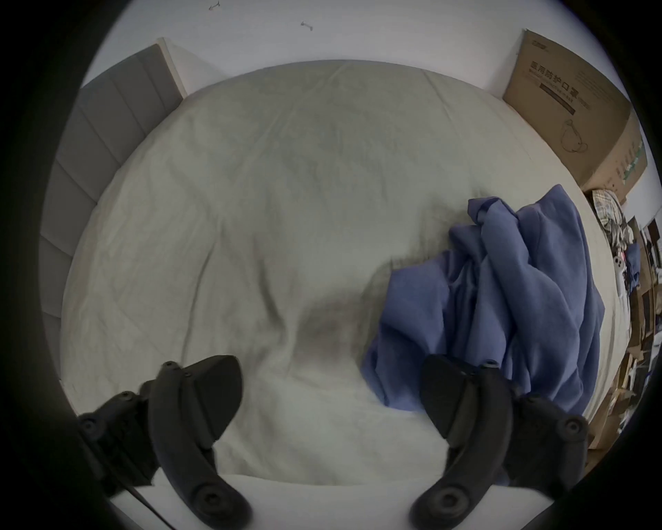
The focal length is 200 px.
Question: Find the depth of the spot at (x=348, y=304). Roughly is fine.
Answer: 12 cm

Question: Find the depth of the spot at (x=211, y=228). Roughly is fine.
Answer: 15 cm

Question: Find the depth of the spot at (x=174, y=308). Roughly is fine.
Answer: 12 cm

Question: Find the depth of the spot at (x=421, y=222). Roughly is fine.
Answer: 14 cm

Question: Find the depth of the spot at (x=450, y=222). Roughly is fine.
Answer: 15 cm

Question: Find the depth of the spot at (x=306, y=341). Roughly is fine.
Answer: 11 cm

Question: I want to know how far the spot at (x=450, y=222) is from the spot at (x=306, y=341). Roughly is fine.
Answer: 15 cm

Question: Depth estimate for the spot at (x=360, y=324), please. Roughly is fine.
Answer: 11 cm

